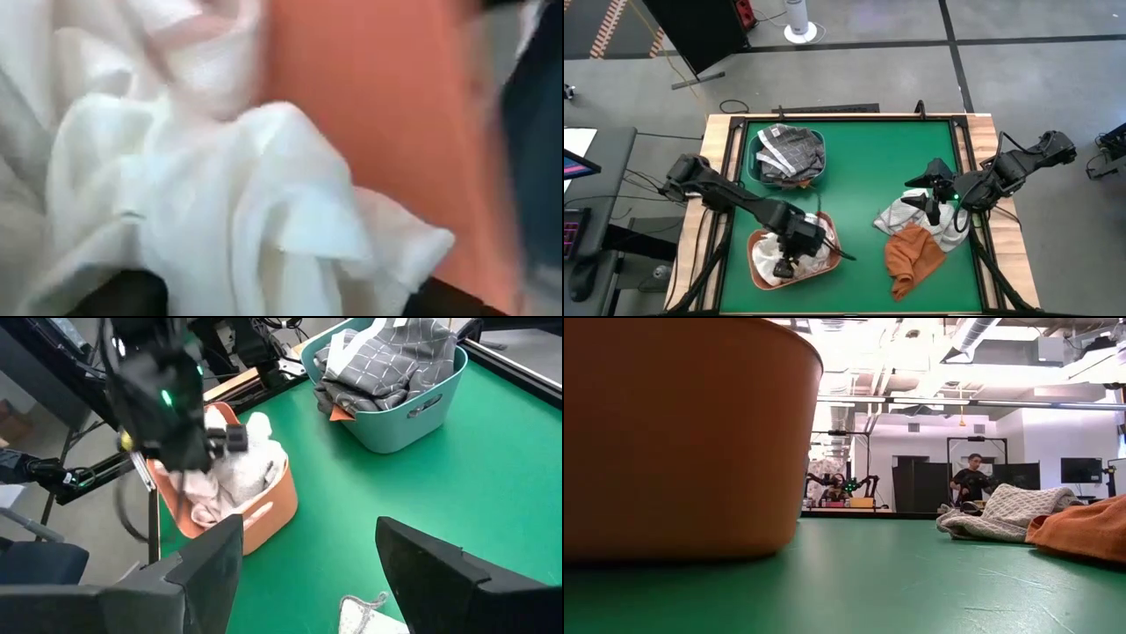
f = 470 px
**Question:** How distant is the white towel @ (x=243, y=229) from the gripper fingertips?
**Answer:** 3.0 cm from the fingertips.

